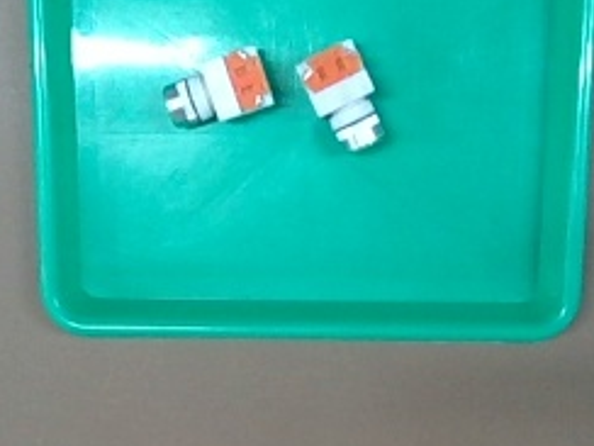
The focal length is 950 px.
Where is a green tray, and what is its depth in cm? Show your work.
Location: (247, 227)
Edge pixels: (37, 126), (587, 126)
Span in the image = 587 − 37 = 550 px
Real span ≈ 33.5 cm
Distance = focal length × real span / span in the image = 950 × 33.5 / 550 = 57.9 cm
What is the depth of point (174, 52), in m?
0.587
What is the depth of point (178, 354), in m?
0.626
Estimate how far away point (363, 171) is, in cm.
59.7
